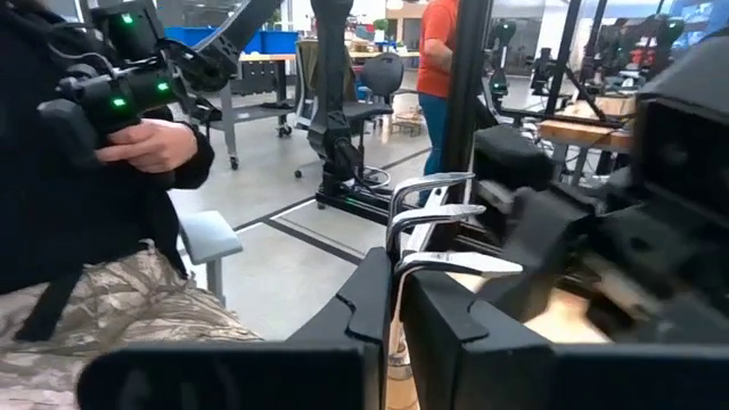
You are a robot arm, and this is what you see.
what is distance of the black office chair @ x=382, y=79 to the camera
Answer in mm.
Its depth is about 2677 millimetres.
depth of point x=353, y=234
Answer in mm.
2389 millimetres, roughly.
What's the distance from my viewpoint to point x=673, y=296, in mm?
It's 134 millimetres away.
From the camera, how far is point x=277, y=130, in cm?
Somewhere near 462.8 centimetres.
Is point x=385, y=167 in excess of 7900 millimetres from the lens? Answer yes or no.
No.
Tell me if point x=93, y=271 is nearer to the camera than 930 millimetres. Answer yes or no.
Yes.
